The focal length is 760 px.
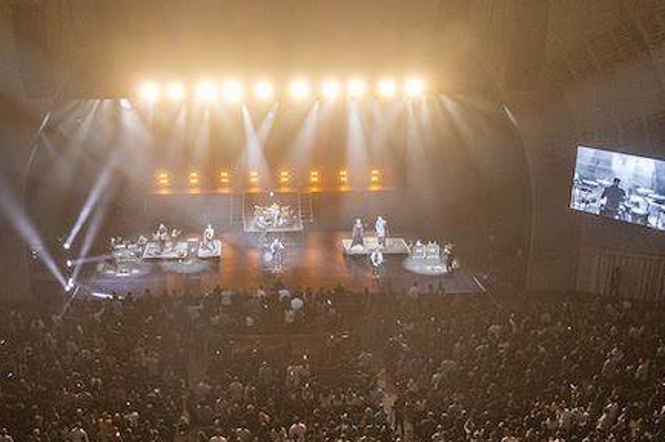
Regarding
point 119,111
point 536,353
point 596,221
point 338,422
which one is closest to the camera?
point 338,422

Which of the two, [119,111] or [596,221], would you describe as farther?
[119,111]

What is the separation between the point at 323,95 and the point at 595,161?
11502 millimetres

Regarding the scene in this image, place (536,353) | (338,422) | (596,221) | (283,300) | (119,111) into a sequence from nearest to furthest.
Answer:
(338,422)
(536,353)
(283,300)
(596,221)
(119,111)

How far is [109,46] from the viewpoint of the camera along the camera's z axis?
21.5 metres

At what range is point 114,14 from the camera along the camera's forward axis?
55.6ft

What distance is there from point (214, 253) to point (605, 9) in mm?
14618

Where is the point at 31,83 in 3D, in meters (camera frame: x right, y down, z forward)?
(-8.62, -3.94, 21.38)

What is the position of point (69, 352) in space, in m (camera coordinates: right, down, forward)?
(-6.15, 3.07, 17.23)

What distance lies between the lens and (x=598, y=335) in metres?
18.1

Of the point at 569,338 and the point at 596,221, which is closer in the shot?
the point at 569,338

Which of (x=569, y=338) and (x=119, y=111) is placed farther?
(x=119, y=111)

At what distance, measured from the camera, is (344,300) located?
20890 mm

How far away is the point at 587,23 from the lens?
21.6m

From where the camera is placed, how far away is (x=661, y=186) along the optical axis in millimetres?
21860

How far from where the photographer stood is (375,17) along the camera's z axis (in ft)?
78.8

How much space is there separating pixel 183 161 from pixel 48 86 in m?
10.3

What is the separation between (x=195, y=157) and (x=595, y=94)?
15851mm

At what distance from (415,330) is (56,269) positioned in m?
13.8

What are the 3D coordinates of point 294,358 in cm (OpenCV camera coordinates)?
(-96, 340, 1865)

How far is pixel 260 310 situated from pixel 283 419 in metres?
6.79

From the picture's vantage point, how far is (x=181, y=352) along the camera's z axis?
58.9ft

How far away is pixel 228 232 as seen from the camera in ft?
104
